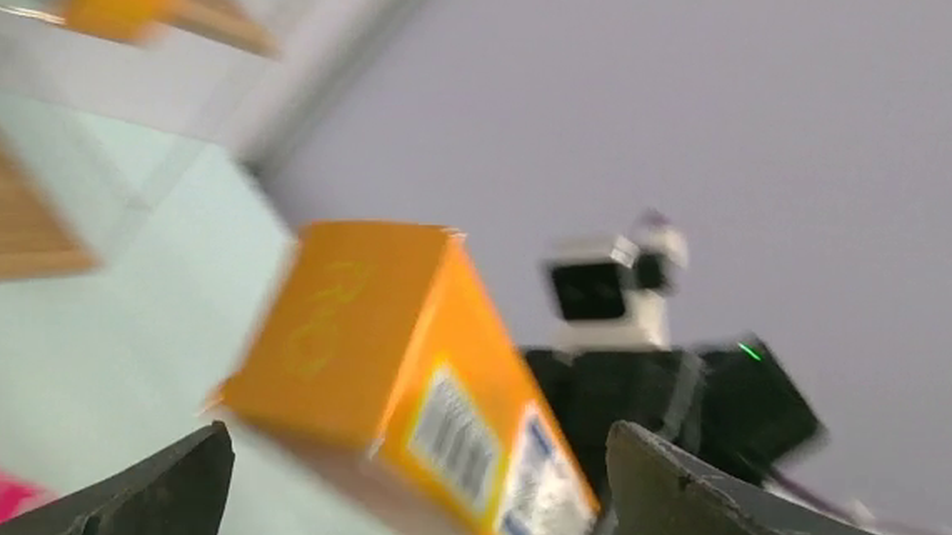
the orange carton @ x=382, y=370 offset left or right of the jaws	0.6cm to the left
